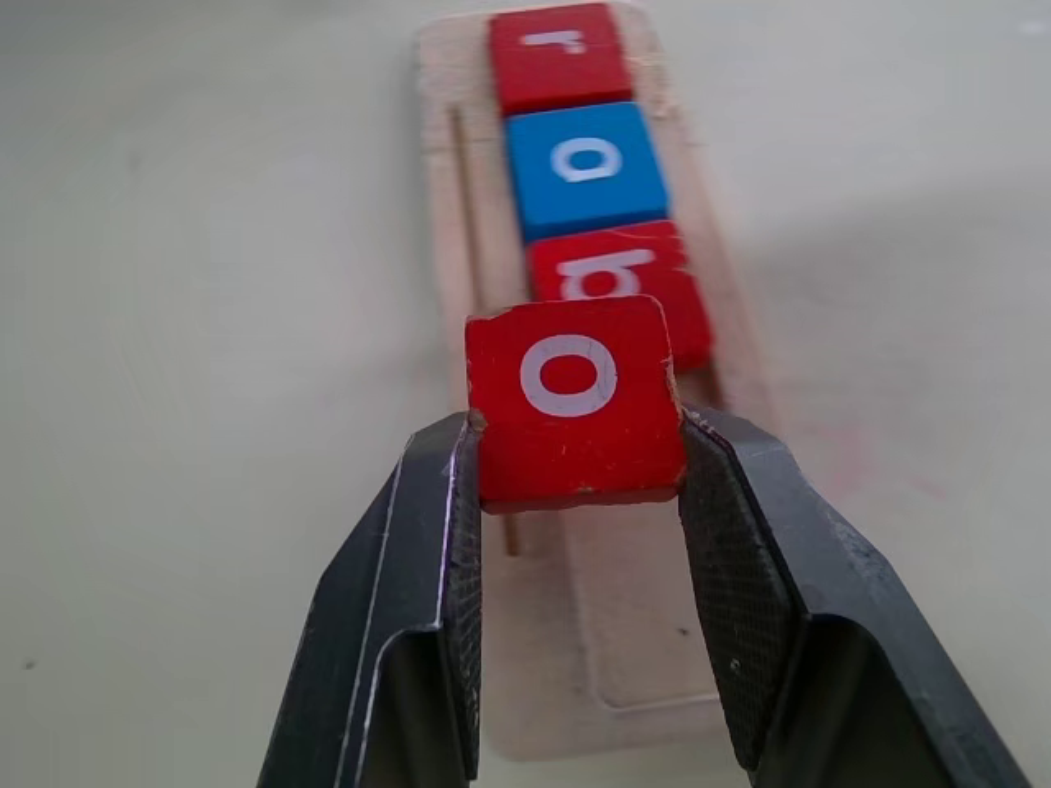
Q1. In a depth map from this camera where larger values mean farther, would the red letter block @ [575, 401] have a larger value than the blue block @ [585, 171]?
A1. No

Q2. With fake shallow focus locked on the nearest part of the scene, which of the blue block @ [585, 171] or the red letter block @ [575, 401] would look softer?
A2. The blue block

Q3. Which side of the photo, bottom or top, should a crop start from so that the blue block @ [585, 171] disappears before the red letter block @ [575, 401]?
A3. Top

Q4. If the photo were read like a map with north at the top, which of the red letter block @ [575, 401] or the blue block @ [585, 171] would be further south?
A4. The red letter block

